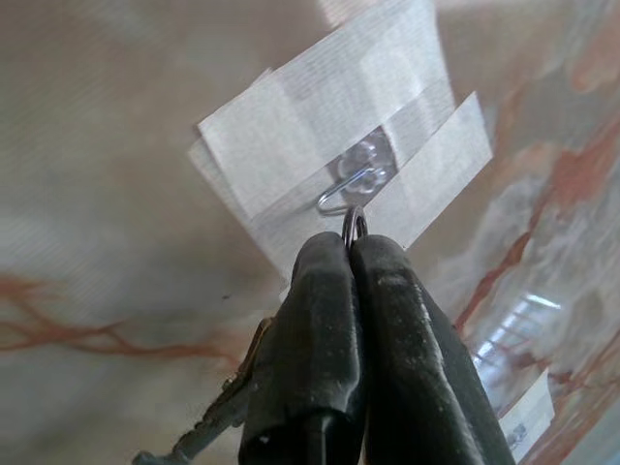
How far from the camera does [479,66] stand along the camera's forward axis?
0.484 feet

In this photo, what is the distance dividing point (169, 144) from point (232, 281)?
49mm

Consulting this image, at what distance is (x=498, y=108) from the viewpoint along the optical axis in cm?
16.2

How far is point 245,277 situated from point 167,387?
4.7 centimetres

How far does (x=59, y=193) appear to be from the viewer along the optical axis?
0.096 meters

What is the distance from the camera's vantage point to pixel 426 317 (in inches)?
2.47

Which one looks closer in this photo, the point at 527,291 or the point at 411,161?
the point at 411,161

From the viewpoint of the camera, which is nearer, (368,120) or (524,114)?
(368,120)

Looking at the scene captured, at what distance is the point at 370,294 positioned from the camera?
0.068 meters

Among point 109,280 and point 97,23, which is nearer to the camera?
point 97,23

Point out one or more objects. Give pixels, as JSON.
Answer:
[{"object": "key ring", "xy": [353, 224]}]

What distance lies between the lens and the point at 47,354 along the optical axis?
11.0 centimetres

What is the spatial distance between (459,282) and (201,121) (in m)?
0.152

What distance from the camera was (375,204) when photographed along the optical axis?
0.487ft

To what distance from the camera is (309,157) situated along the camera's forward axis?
0.416ft

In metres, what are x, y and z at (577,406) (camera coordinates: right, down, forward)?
(0.269, 0.179, 0.388)

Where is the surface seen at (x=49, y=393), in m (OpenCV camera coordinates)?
(-0.076, 0.049, 0.115)

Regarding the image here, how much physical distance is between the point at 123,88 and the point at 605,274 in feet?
1.121
